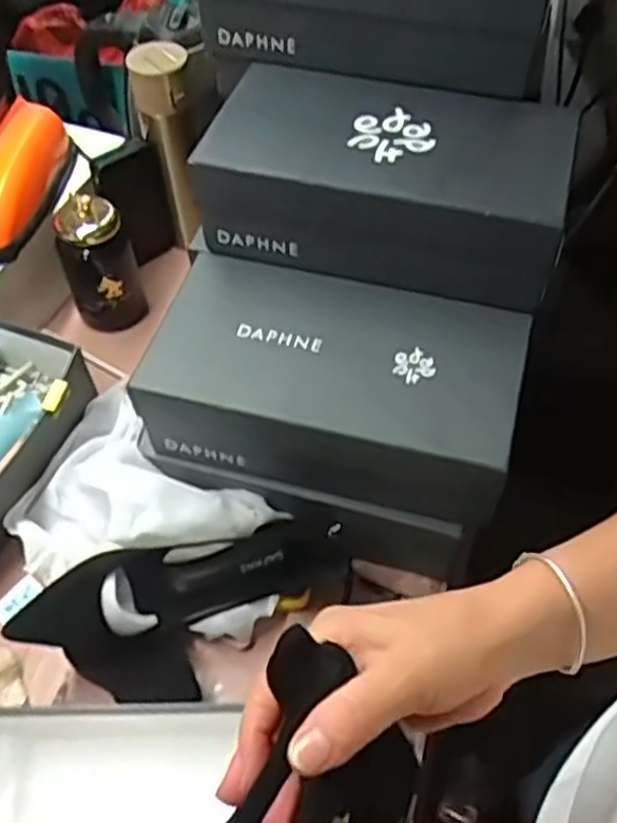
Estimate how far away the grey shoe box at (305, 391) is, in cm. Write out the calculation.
Endpoints: (142, 355), (513, 429)
Actual size ≈ 32.1 cm
Apparent size = sqrt((513 - 142)^2 + (429 - 355)^2) = 378 px
Focal length ≈ 770 px
Depth = focal length * actual size / apparent size = 770 * 32.1 / 378 = 65.4 cm
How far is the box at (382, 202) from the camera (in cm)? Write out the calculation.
Endpoints: (197, 145), (565, 214)
Actual size ≈ 32.1 cm
Apparent size = sqrt((565 - 197)^2 + (214 - 145)^2) = 374 px
Depth = focal length * actual size / apparent size = 770 * 32.1 / 374 = 66.1 cm
